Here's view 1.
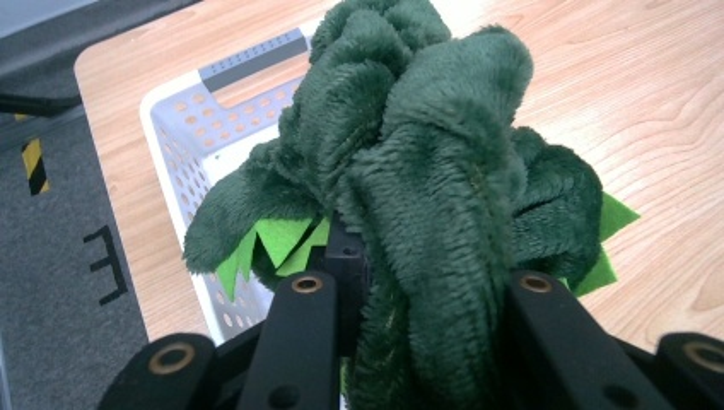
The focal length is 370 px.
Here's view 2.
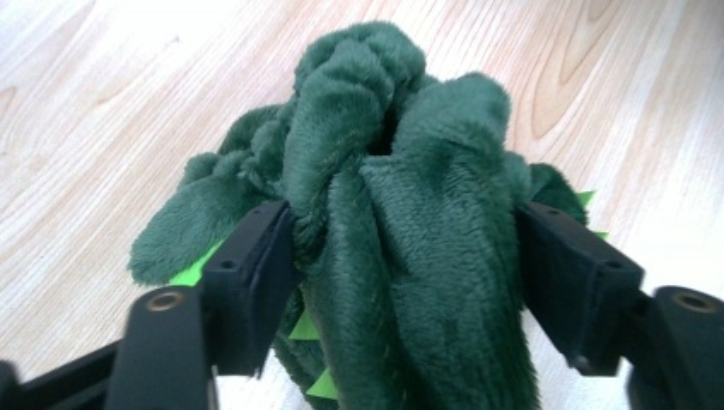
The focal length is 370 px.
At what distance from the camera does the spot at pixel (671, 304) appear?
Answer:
61 millimeters
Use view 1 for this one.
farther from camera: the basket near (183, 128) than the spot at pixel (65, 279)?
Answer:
no
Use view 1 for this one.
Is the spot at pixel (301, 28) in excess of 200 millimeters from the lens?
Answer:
yes
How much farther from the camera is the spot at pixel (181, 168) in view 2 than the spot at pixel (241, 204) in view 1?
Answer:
90 millimeters
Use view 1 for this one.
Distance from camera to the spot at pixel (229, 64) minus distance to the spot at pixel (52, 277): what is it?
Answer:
-656 millimeters
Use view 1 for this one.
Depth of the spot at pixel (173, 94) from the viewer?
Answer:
255 millimeters
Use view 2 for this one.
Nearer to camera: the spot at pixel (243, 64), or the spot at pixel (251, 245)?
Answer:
the spot at pixel (251, 245)
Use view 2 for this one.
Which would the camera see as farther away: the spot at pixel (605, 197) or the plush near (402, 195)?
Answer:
the spot at pixel (605, 197)
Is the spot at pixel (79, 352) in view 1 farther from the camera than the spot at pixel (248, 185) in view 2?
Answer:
yes
